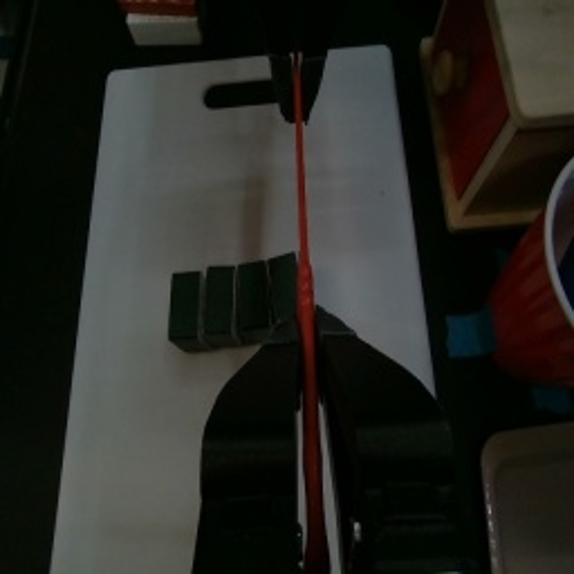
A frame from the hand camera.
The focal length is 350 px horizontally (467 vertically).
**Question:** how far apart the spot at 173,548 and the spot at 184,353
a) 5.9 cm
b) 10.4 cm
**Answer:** b) 10.4 cm

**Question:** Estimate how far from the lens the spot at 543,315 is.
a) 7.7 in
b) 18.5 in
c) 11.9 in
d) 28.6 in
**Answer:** a) 7.7 in

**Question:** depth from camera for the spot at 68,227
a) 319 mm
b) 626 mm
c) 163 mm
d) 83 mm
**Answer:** a) 319 mm

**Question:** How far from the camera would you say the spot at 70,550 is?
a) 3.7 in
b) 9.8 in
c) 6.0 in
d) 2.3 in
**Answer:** b) 9.8 in

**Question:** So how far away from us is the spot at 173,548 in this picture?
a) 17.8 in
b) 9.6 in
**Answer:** b) 9.6 in

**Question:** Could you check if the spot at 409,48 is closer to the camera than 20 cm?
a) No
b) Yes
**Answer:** a) No

